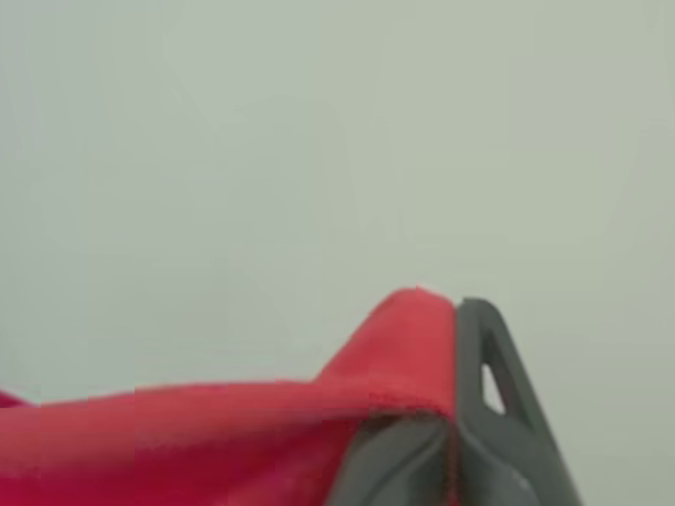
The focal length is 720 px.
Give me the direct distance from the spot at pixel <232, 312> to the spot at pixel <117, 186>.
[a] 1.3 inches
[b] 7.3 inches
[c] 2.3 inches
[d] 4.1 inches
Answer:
[b] 7.3 inches
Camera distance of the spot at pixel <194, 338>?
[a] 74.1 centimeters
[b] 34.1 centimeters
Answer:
[a] 74.1 centimeters
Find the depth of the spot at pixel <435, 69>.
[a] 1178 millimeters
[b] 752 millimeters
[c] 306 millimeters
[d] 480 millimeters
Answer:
[d] 480 millimeters
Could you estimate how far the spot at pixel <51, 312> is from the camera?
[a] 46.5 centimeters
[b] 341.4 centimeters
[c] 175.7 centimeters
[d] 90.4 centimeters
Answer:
[d] 90.4 centimeters
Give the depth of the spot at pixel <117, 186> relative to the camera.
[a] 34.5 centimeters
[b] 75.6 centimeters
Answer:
[b] 75.6 centimeters
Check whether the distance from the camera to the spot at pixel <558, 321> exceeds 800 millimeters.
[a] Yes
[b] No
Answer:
[b] No
